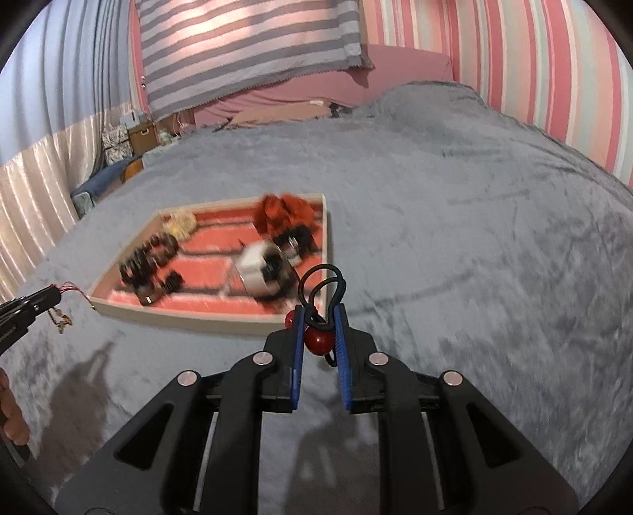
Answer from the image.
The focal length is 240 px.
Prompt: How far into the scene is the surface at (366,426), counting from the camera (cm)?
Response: About 15.1cm

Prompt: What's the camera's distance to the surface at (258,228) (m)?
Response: About 0.363m

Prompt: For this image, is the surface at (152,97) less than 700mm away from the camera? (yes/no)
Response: No

